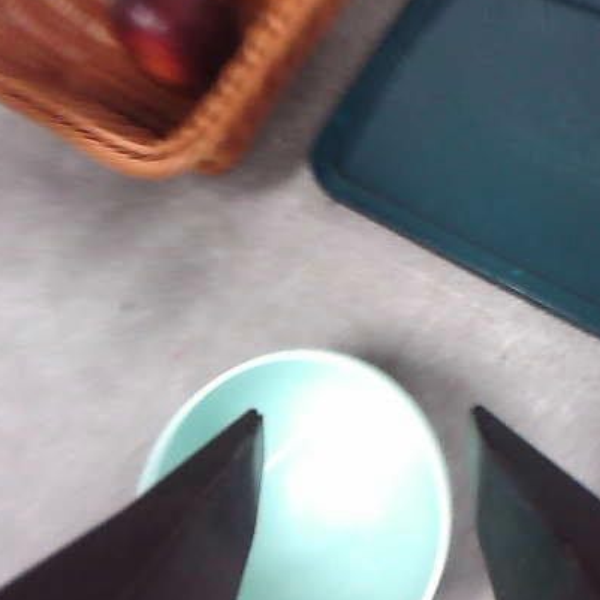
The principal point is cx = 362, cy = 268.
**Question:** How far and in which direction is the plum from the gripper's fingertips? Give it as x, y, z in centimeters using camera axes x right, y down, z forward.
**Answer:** (-9.5, -15.4, 21.9)

